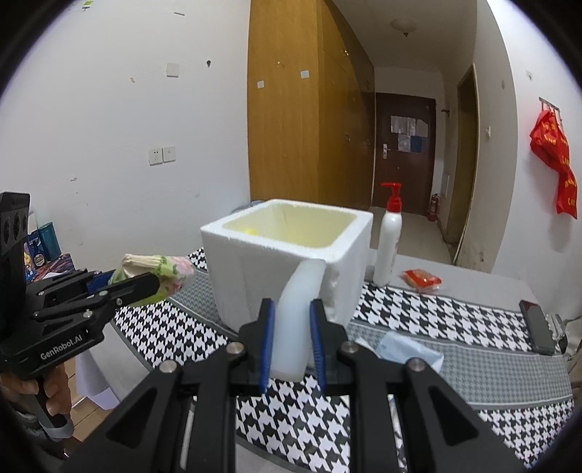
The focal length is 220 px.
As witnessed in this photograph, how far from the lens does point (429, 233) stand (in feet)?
8.716

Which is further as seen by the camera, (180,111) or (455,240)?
(455,240)

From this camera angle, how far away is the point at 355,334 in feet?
1.021

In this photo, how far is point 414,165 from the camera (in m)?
3.127

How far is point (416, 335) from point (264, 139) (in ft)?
5.234

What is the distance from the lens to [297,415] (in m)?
0.197

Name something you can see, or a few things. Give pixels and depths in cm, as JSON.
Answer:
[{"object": "foam box", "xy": [287, 262], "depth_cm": 20.6}]

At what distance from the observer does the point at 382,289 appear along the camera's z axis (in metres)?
0.408

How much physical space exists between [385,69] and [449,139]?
1.631 metres

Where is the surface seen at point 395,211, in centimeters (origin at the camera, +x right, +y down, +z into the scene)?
(18.7, -6.6, 36.7)

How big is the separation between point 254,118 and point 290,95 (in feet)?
1.124

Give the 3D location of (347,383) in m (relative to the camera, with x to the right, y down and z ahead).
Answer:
(0.020, 0.048, 0.066)

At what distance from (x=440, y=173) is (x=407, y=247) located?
1.795 meters

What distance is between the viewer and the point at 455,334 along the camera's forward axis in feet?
0.904

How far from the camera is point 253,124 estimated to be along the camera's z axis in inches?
59.25

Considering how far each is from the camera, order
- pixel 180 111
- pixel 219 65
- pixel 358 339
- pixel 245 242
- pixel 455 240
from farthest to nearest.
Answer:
1. pixel 455 240
2. pixel 219 65
3. pixel 180 111
4. pixel 358 339
5. pixel 245 242

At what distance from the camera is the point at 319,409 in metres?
0.203

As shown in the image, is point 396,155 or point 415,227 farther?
point 396,155
